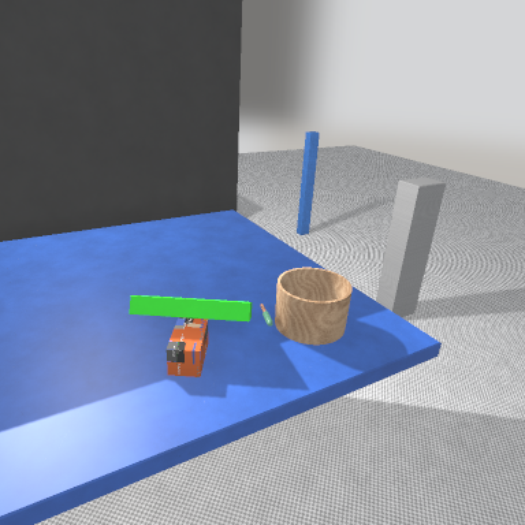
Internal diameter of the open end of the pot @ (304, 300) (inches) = 4.4
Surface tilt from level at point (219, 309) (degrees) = 60
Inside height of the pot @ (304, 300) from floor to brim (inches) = 3.0
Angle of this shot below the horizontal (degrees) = 25
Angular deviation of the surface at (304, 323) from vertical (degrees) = 1
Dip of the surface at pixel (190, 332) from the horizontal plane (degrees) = 0
